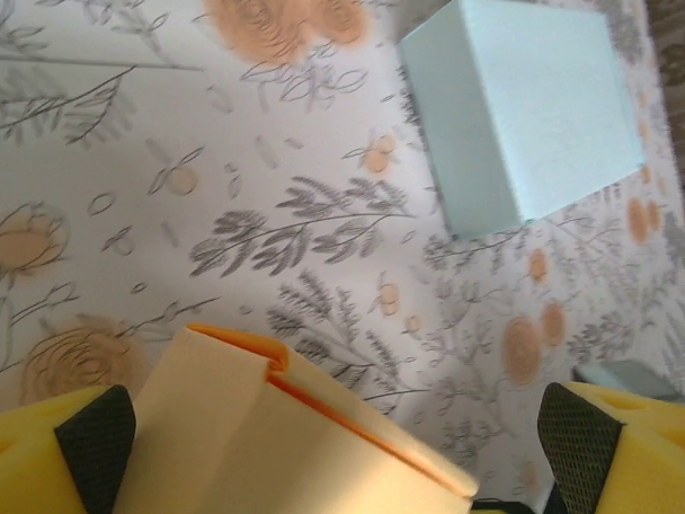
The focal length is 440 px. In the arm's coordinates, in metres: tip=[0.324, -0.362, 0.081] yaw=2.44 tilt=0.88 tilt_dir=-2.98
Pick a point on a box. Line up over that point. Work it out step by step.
Box: at (293, 435)
Spot straight below the gripper: (337, 404)
Gap right in the picture ≈ -0.012 m
Gap up in the picture ≈ -0.005 m
Picture right, in the arm's axes = (cos(yaw), sin(yaw)) = (cos(2.44), sin(2.44)) = (-0.764, 0.645)
Picture up, in the arm's axes = (-sin(yaw), cos(yaw)) = (-0.645, -0.764)
Move = gap right × picture right + gap up × picture up = -0.012 × (-0.764, 0.645) + (-0.005) × (-0.645, -0.764) = (0.012, -0.004) m
Target = tip + move = (0.324, -0.362) + (0.012, -0.004) = (0.336, -0.366) m
Length of the move = √(0.012² + (-0.004)²) = 0.013 m
Lined up before moving (within 0.02 m)? 0.013 < 0.02, so yes
